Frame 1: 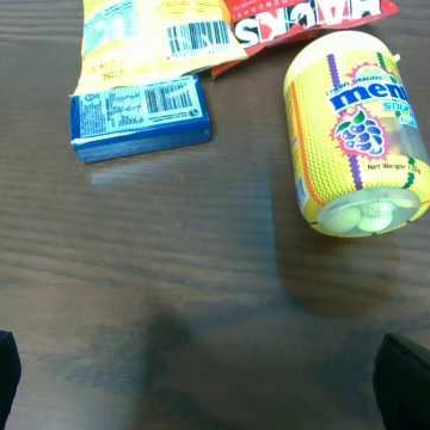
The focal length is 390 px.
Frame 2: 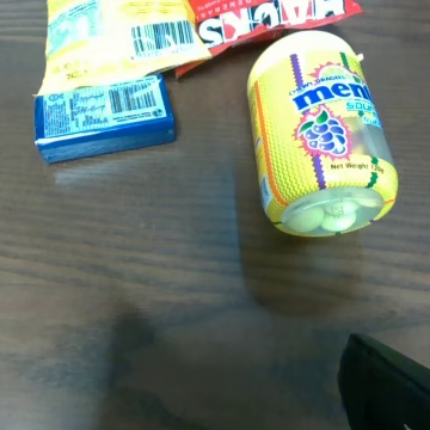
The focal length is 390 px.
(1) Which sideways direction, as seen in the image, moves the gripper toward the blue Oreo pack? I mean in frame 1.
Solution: left
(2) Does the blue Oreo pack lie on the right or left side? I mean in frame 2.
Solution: left
